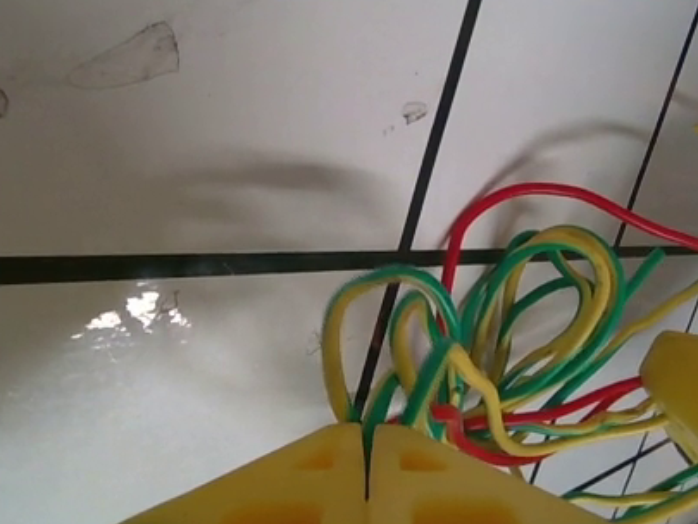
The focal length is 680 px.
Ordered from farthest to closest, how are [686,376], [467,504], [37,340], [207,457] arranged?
1. [686,376]
2. [207,457]
3. [37,340]
4. [467,504]

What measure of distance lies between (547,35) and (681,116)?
8.7 cm

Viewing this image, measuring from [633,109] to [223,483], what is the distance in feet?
0.515

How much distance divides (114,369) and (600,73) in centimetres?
13.2

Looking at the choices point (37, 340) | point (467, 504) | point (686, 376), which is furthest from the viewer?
point (686, 376)

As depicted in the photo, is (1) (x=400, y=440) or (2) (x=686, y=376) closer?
(1) (x=400, y=440)

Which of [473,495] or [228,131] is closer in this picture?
[473,495]

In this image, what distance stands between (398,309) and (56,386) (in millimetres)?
70

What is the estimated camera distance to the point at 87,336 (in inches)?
3.94

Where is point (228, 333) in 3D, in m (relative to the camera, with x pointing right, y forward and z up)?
(-0.021, 0.118, -0.012)

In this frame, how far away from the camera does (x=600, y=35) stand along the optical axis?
0.525 feet

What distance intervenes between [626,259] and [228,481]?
178 mm

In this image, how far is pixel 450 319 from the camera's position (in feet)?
0.480

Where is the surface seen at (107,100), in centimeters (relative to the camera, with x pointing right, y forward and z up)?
(-3.2, 8.8, 2.1)

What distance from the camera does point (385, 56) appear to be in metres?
0.117

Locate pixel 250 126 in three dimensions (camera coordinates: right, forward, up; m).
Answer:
(-0.015, 0.104, 0.021)

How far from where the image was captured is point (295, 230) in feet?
0.390

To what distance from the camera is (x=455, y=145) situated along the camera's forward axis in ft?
0.457

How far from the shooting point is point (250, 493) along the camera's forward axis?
7.5 centimetres

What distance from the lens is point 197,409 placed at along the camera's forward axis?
120mm

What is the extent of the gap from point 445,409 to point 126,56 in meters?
0.104

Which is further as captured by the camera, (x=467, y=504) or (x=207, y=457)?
(x=207, y=457)

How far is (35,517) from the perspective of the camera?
0.350ft
